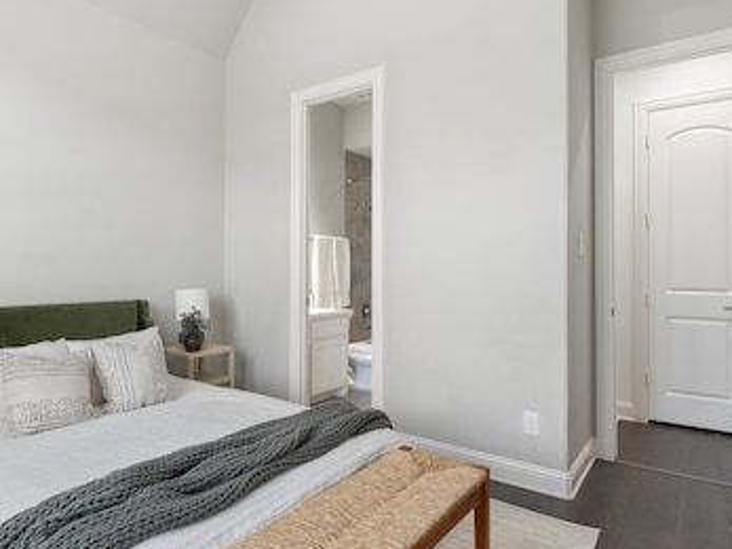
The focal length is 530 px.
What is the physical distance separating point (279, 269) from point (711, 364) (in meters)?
3.12

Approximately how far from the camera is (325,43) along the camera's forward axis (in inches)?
143

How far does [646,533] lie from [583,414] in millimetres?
786

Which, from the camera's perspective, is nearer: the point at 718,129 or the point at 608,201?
the point at 608,201

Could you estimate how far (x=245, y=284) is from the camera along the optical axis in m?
4.07

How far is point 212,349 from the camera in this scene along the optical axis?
362 cm

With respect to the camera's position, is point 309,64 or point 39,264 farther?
point 309,64

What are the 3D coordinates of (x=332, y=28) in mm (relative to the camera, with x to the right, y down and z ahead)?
(-262, -1649, 3593)

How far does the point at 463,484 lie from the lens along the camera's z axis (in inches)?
73.0

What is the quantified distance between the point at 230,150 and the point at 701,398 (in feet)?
12.8

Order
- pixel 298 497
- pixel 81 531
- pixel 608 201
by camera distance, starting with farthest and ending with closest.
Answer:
1. pixel 608 201
2. pixel 298 497
3. pixel 81 531

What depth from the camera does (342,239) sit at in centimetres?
547

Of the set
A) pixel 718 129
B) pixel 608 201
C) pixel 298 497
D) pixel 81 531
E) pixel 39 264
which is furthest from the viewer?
pixel 718 129

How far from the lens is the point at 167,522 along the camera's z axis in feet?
4.41

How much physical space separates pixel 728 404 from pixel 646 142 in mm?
1933

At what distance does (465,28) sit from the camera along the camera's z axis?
123 inches

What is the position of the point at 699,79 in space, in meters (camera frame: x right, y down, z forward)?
(2.27, -1.38, 4.26)

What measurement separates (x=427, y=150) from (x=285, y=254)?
1245mm

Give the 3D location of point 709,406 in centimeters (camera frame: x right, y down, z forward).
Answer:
(233, 93, 426)

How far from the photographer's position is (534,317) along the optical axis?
9.69ft

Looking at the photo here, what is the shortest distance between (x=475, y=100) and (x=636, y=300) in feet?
7.48

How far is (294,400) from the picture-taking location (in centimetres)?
377

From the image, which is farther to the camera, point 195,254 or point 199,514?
point 195,254
